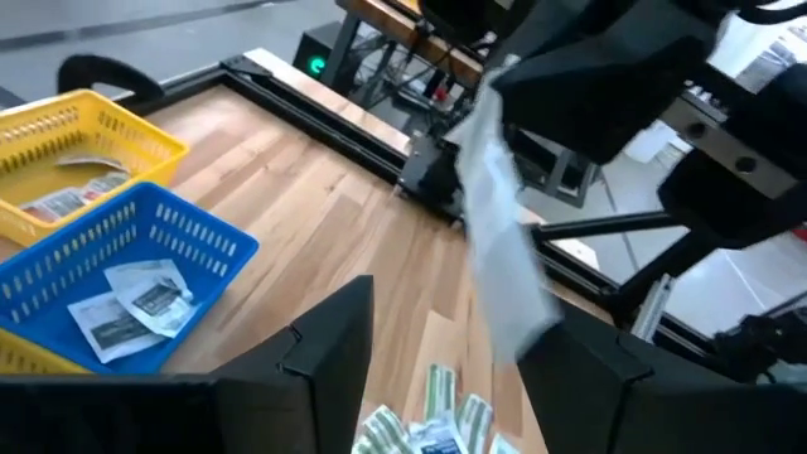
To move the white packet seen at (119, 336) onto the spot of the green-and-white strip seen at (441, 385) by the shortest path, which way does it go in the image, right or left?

right

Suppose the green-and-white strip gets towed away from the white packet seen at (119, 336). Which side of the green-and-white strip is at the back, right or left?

left

